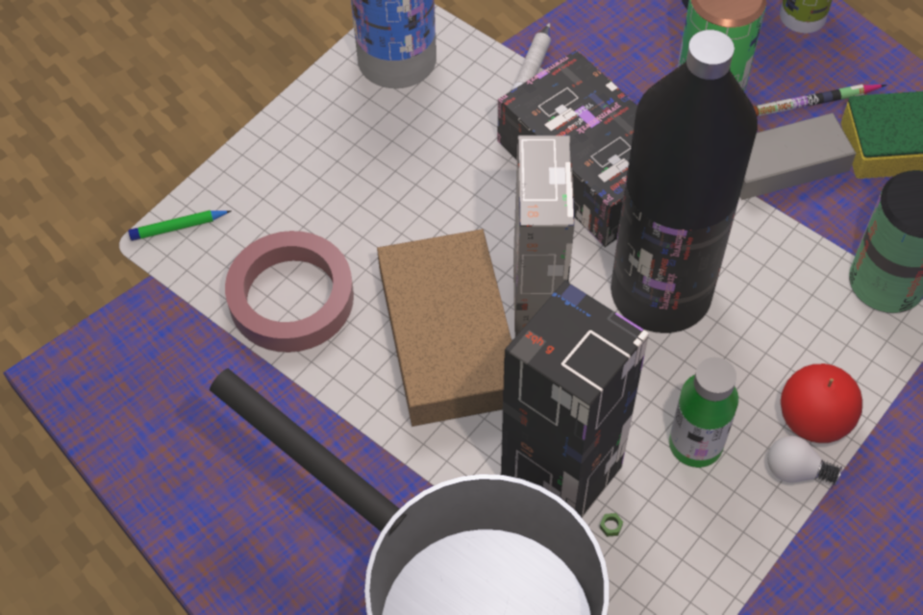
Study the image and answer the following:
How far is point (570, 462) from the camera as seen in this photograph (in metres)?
1.03

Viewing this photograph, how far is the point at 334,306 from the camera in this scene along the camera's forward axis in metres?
1.20

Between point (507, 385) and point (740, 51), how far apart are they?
1.449ft

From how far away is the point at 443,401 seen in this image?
3.752ft

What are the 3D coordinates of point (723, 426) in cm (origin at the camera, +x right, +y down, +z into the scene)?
(19.9, 9.0, 109.1)

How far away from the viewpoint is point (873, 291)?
1.20 meters

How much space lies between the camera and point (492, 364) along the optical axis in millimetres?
1159

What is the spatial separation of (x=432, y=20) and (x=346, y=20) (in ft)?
3.66

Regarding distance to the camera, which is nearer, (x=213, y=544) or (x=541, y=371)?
(x=541, y=371)

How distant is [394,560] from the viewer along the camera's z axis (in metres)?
1.07

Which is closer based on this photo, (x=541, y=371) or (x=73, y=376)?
(x=541, y=371)

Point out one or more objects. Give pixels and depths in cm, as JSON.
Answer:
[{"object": "marker", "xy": [535, 57], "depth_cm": 135.2}, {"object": "bulb", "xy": [799, 462], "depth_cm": 111.5}]

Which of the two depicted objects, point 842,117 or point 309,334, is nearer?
point 309,334

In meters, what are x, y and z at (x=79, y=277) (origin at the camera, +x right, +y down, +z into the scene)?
(-0.569, -0.045, 2.138)

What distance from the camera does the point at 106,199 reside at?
2.21m

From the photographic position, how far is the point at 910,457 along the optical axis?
1.15 metres

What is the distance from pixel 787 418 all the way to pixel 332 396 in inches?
14.52

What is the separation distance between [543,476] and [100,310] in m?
0.42
